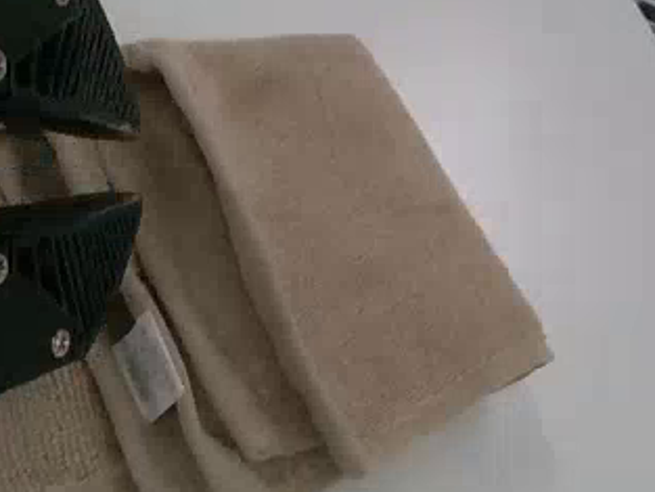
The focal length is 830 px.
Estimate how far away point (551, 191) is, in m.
0.476
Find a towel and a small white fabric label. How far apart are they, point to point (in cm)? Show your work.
Towel: at (321, 292), depth ≈ 28.5 cm
Small white fabric label: at (145, 354), depth ≈ 25.4 cm
Offset in the image plane ≈ 5.3 cm
Depth offset = 28.5 − 25.4 = 3.1 cm
Total distance = √(offset in the image plane² + depth offset²) = √(5.3² + 3.1²) = 6.1 cm
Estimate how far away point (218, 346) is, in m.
0.267
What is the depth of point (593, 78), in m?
0.585
